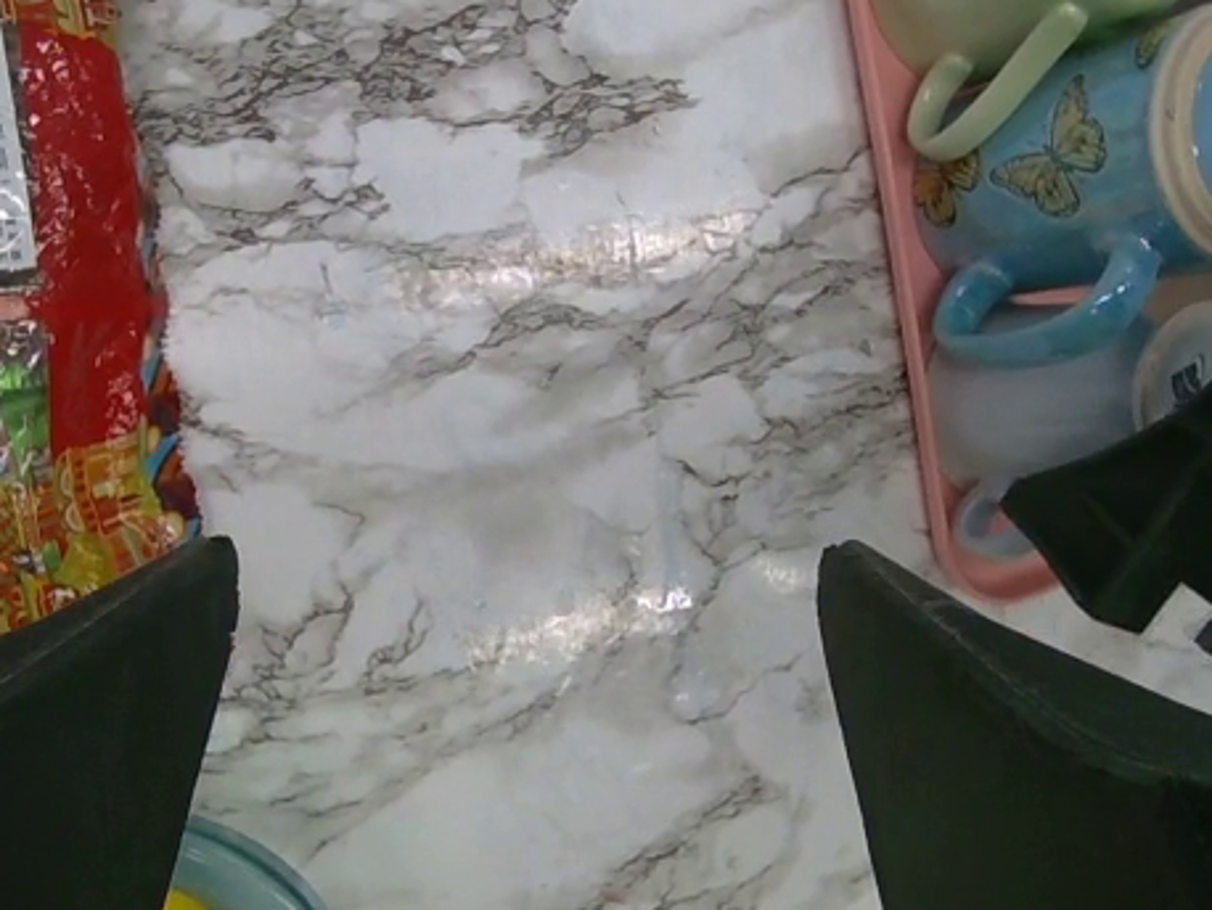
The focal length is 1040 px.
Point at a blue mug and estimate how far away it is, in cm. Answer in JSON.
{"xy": [1176, 149], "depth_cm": 31.3}
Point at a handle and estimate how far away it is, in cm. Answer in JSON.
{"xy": [940, 141], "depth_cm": 38.0}
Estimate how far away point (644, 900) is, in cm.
38.8
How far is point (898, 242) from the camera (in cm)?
40.4
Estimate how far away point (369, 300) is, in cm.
34.3
